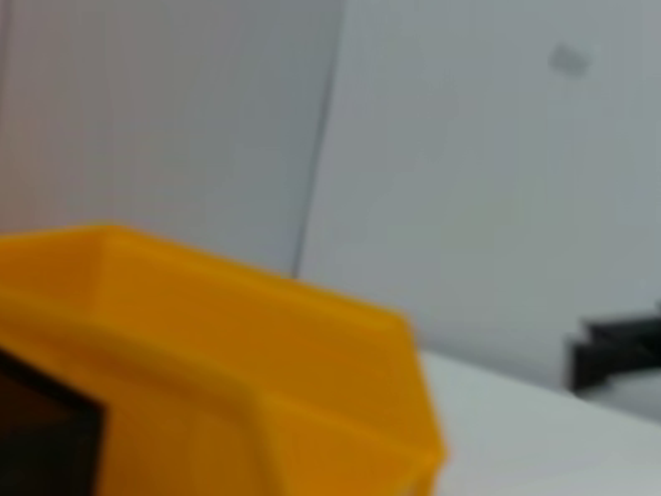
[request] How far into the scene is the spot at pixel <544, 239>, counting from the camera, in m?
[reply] About 0.832 m.
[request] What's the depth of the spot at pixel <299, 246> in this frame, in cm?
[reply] About 91.1 cm.
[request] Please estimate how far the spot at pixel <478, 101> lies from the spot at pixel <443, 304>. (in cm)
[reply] About 17.5 cm.
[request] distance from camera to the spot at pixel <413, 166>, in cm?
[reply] About 86.0 cm.
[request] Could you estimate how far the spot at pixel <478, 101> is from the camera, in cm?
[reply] About 83.5 cm.
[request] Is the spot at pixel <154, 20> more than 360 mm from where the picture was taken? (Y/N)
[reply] Y.
